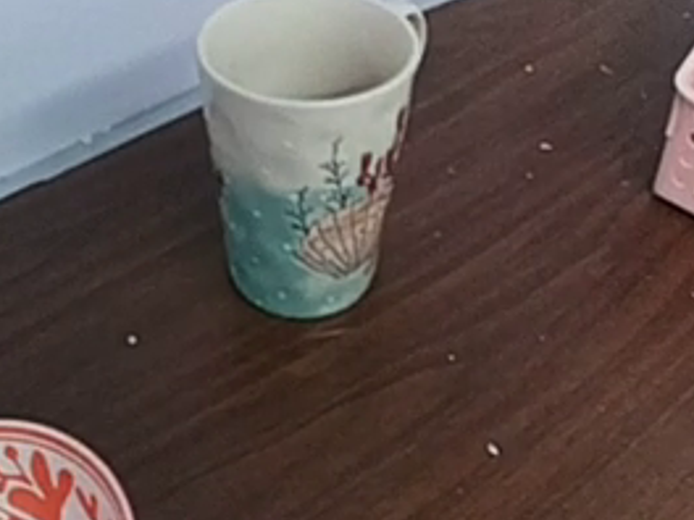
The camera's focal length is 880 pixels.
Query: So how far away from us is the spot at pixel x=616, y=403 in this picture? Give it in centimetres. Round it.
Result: 41
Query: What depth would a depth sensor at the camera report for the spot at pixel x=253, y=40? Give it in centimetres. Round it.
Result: 39
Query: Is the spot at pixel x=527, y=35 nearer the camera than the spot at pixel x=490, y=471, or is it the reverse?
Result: spot at pixel x=490, y=471
